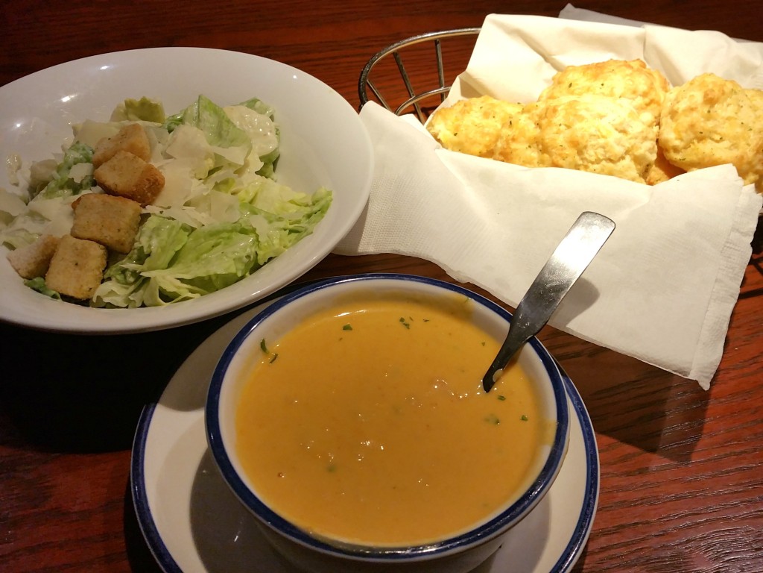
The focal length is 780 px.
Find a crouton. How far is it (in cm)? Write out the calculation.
Location: (106, 221)
Edges: (74, 211), (137, 230)
Apparent size = √((137 - 74)² + (230 - 211)²) = 66 px
Actual size ≈ 2.8 cm
Distance from the camera = focal length × actual size / apparent size = 780 × 2.8 / 66 = 33.1 cm
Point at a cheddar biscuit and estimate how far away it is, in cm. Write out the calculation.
Location: (597, 135)
Edges: (537, 119), (656, 154)
Apparent size = √((656 - 537)² + (154 - 119)²) = 124 px
Actual size ≈ 5.5 cm
Distance from the camera = focal length × actual size / apparent size = 780 × 5.5 / 124 = 34.6 cm
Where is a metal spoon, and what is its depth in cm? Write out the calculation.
Location: (551, 286)
Edges: (482, 386), (601, 215)
Apparent size = √((601 - 482)² + (386 - 215)²) = 208 px
Actual size ≈ 7.4 cm
Distance from the camera = focal length × actual size / apparent size = 780 × 7.4 / 208 = 27.8 cm
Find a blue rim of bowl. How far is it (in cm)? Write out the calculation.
Location: (388, 550)
Edges: (205, 419), (559, 465)
Apparent size = √((559 - 205)² + (465 - 419)²) = 357 px
Actual size ≈ 10.2 cm
Distance from the camera = focal length × actual size / apparent size = 780 × 10.2 / 357 = 22.3 cm
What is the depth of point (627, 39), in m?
0.413
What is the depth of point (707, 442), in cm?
29.5
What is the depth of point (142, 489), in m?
0.246
